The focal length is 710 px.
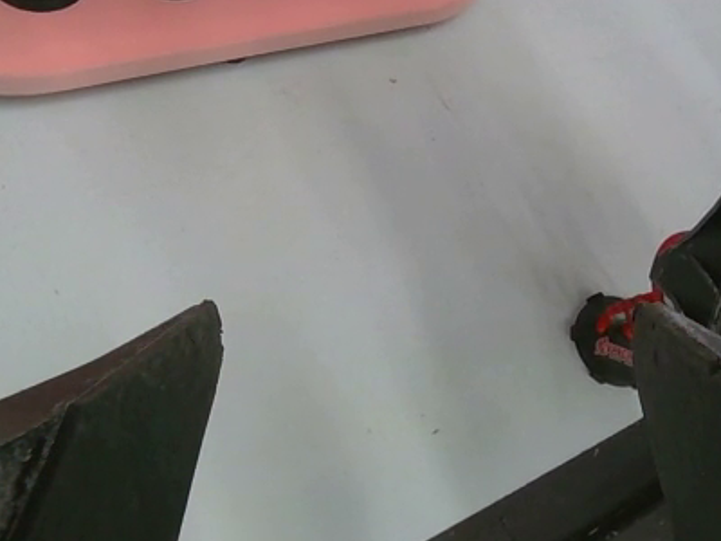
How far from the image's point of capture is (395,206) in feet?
1.325

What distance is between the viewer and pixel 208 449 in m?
0.330

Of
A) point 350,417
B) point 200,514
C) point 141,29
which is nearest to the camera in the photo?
point 200,514

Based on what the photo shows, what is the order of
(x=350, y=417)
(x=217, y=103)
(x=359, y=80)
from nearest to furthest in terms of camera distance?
(x=350, y=417)
(x=217, y=103)
(x=359, y=80)

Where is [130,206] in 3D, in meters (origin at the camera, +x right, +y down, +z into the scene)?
(-0.115, -0.033, 0.367)

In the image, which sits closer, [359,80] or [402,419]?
[402,419]

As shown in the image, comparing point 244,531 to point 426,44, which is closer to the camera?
point 244,531

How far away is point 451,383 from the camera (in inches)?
14.59

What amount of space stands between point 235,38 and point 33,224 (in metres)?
0.143

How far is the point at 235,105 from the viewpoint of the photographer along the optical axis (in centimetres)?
40.5

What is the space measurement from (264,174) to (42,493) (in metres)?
0.315

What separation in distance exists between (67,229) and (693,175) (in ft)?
1.300

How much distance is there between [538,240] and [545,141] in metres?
0.075

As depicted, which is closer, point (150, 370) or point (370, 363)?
point (150, 370)

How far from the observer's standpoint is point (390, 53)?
1.468ft

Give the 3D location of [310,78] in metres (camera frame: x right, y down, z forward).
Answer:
(-0.029, -0.116, 0.424)

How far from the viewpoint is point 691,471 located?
11.2 centimetres

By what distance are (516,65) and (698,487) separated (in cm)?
40.5

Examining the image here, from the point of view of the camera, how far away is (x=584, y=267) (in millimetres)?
420

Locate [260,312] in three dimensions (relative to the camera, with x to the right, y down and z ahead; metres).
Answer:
(-0.049, 0.021, 0.361)

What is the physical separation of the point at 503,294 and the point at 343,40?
189 millimetres

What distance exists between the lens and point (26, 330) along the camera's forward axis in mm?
332

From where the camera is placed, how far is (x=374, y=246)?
0.391 meters
